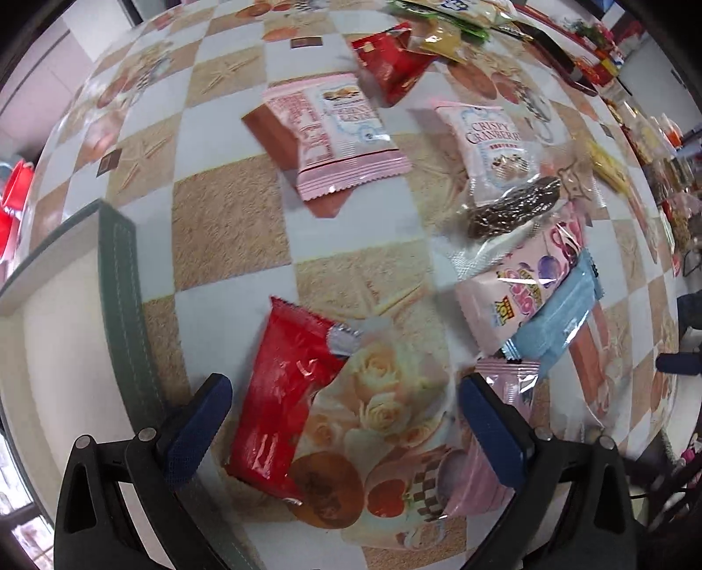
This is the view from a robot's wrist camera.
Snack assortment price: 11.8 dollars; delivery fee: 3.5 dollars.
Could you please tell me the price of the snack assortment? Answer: The snack assortment costs 11.8 dollars.
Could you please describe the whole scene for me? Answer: Several small wrapped snack packets in red, pink, white and blue are spread over a table with a beige and white checkered cover decorated with starfish and roses. An open gripper with dark blue pads reaches in from the bottom, and a pale container with a grey-green rim sits on the left. More colourful items can be seen in the background at the upper right.
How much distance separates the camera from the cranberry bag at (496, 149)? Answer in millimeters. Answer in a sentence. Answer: The cranberry bag at (496, 149) sits about 115mm away.
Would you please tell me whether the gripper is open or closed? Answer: The gripper is open.
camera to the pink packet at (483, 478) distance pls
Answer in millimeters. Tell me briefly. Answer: Looks like 106mm.
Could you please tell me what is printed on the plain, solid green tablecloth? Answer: It isn't plain green; it's checkered beige and white.
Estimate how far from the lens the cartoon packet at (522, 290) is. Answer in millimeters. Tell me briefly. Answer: Close to 108mm.
